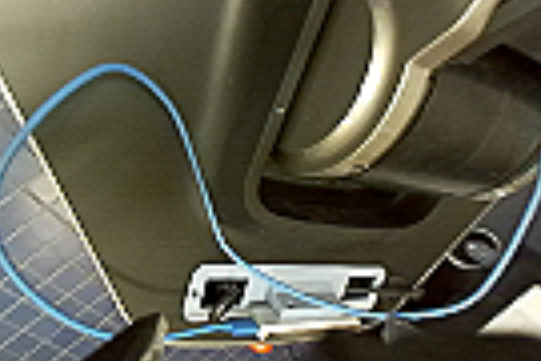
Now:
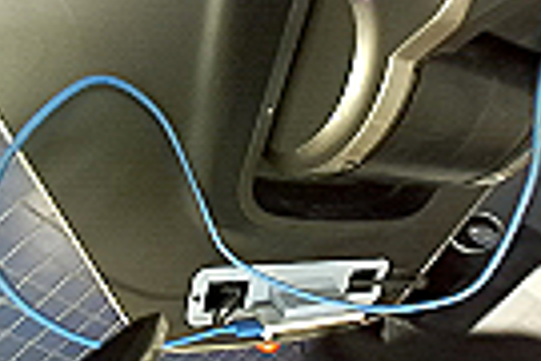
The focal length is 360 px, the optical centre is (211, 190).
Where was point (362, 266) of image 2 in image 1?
[358, 274]
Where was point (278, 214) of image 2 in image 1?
[281, 215]
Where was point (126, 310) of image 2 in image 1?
[125, 305]
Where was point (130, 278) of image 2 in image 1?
[131, 271]
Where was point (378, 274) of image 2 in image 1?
[375, 282]
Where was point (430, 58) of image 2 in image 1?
[448, 66]
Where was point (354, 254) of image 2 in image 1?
[353, 260]
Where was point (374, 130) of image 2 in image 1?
[386, 135]
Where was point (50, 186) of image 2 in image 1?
[57, 171]
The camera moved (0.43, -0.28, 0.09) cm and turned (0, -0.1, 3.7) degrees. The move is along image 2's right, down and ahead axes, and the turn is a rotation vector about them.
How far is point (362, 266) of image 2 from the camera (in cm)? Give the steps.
Same point in image 1: (358, 274)
Lens distortion: small
Without the rotation = (358, 274) rotated by (0, 0.1, -3.7) degrees = (364, 264)
Disparity in x = 364 - 362 = 2 px, too small to triangulate
Depth by eye ≈ 36.1 cm
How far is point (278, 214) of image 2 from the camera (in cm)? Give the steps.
Same point in image 1: (281, 215)
Lens distortion: small
Without the rotation = (281, 215) rotated by (0, 0.1, -3.7) degrees = (283, 210)
Disparity in x = 283 - 278 = 5 px, too small to triangulate
Depth by eye ≈ 27.1 cm
